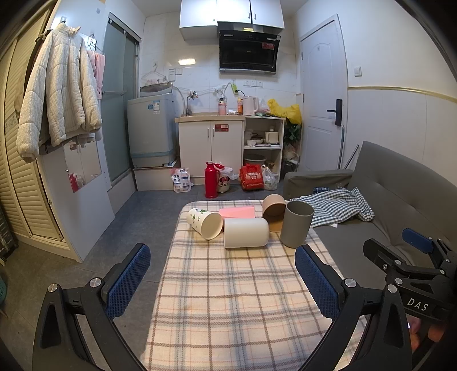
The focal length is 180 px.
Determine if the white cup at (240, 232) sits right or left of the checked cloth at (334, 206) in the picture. left
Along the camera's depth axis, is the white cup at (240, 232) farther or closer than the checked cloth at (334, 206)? closer
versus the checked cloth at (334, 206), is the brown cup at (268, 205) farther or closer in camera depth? closer
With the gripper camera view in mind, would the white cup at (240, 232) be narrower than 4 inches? Yes.
